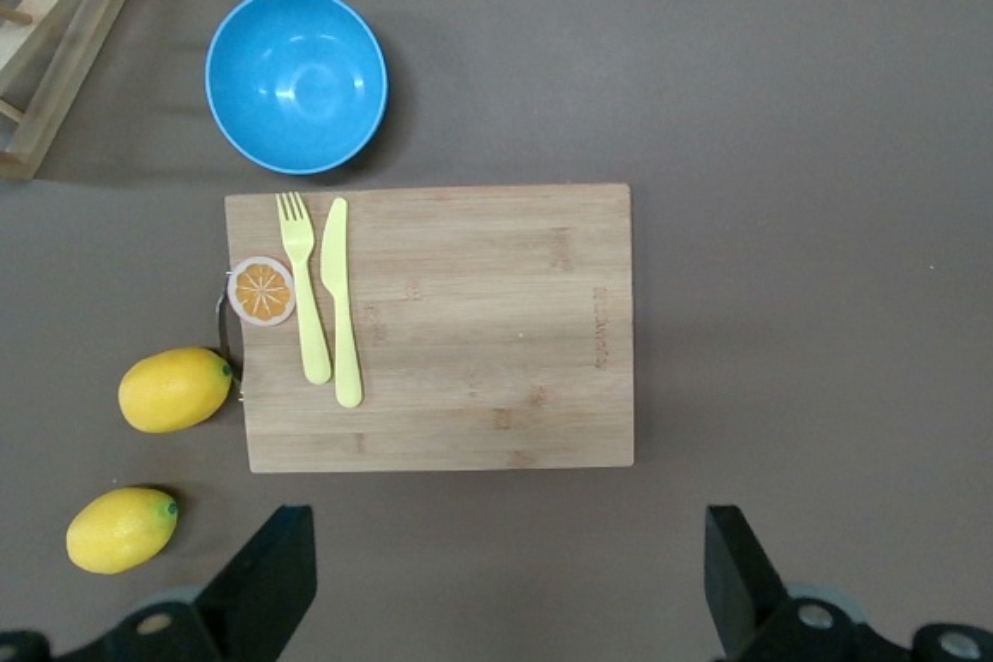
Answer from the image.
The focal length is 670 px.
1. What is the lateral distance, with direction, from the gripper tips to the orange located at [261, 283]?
left 230mm
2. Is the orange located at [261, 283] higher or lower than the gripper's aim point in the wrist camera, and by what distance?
up 18mm
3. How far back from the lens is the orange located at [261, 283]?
around 541mm
